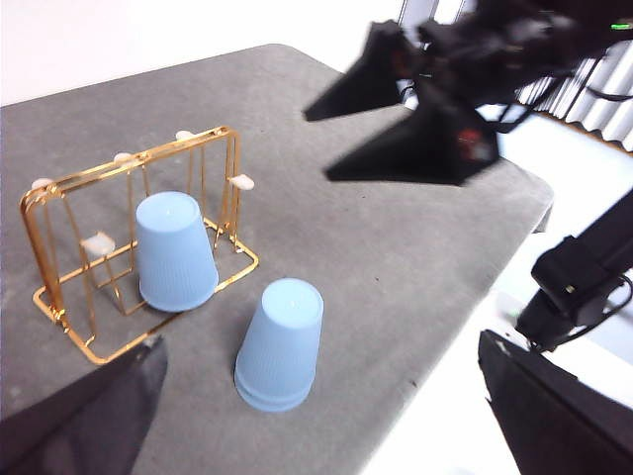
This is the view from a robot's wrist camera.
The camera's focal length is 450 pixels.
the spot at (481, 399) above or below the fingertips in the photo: below
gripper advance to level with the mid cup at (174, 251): 29.2 cm
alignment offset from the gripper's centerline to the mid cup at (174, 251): left: 14.4 cm, down: 9.2 cm
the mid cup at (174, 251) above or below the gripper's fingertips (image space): above
